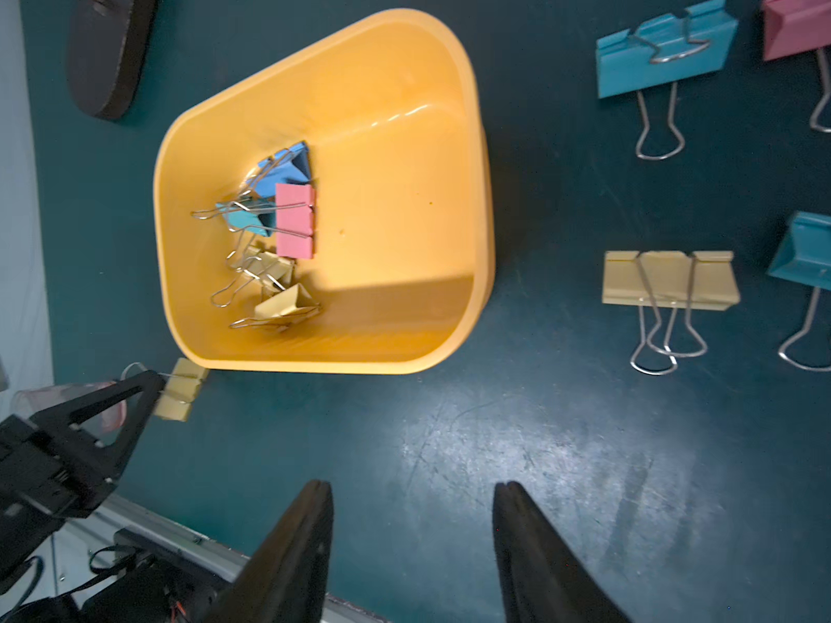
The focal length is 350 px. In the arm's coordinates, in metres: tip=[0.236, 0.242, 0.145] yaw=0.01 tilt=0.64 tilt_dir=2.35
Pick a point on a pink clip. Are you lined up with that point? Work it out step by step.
Pink clip: at (295, 219)
Where the gripper would land if lowered vertically: (505, 389)
Error right in the picture ≈ -0.153 m
Error up in the picture ≈ 0.107 m
Picture right, in the arm's axes = (cos(yaw), sin(yaw)) = (cos(0.01), sin(0.01)) = (1.000, 0.010)
Picture up, in the arm's axes = (-sin(yaw), cos(yaw)) = (-0.010, 1.000)
Move = error right · picture right + error up · picture up = -0.153 · (1.000, 0.010) + 0.107 · (-0.010, 1.000) = (-0.154, 0.105) m
Target = tip + move = (0.236, 0.242) + (-0.154, 0.105) = (0.082, 0.347) m
Length of the move = √((-0.154)² + 0.105²) = 0.186 m
Lined up (within 0.02 m)? 0.186 ≥ 0.02, so no
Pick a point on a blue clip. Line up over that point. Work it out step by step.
Blue clip: at (676, 48)
Where the gripper would land if lowered vertically: (505, 389)
Error right in the picture ≈ 0.078 m
Error up in the picture ≈ 0.160 m
Picture right, in the arm's axes = (cos(yaw), sin(yaw)) = (cos(0.01), sin(0.01)) = (1.000, 0.010)
Picture up, in the arm's axes = (-sin(yaw), cos(yaw)) = (-0.010, 1.000)
Move = error right · picture right + error up · picture up = 0.078 · (1.000, 0.010) + 0.160 · (-0.010, 1.000) = (0.076, 0.161) m
Target = tip + move = (0.236, 0.242) + (0.076, 0.161) = (0.312, 0.403) m
Length of the move = √(0.076² + 0.161²) = 0.178 m
Lined up already (within 0.02 m)? 0.178 ≥ 0.02, so no
